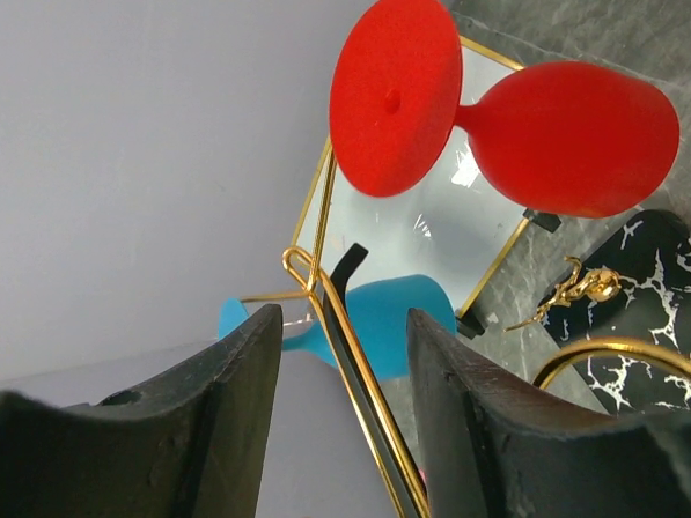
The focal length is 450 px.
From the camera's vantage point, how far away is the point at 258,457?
115 mm

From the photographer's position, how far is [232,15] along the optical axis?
0.407 meters

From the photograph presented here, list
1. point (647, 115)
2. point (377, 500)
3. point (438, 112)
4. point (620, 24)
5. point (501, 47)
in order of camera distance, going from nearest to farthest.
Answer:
point (438, 112), point (647, 115), point (620, 24), point (501, 47), point (377, 500)

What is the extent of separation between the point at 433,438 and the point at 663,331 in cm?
30.9

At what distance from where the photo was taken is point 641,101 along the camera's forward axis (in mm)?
220

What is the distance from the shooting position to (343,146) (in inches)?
7.69

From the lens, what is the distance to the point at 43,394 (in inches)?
23.98

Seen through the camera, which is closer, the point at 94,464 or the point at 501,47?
the point at 94,464

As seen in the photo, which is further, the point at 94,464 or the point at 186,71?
the point at 186,71

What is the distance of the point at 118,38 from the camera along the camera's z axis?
1.245 ft

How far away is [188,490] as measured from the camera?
7.2cm

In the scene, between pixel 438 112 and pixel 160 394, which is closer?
pixel 160 394

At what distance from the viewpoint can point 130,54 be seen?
393 millimetres

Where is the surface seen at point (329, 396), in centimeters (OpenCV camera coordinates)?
(-2.7, 23.1, 76.4)

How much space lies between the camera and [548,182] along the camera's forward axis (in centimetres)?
21.5

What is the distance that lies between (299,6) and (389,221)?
0.226 m

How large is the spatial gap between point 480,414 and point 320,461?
0.667 m

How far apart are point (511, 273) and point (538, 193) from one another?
25.1cm

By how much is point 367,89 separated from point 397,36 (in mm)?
24

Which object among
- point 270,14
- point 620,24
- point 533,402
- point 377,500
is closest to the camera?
point 533,402

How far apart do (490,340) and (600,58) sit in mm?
287

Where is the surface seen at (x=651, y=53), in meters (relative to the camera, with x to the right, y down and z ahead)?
(0.233, -0.157, 0.339)

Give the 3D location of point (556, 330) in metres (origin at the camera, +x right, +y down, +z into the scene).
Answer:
(0.188, 0.063, 0.402)
